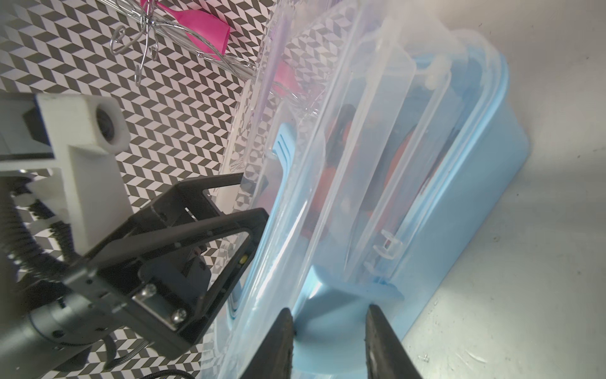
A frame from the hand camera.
[request] Looking at this photo, what's the depth of the point at x=153, y=324? No need to be exact.
[reply] It's about 12 centimeters away.
[request] How far does the camera sit from the point at x=196, y=336? No need to be exact.
[reply] Estimated at 13 centimeters.
[request] Could you check which is nearer to the camera, the point at x=464, y=339 or the point at x=157, y=133?
[reply] The point at x=464, y=339 is closer to the camera.
[request] depth of the point at x=477, y=250
No need to be exact.
[reply] I'd estimate 14 centimeters.
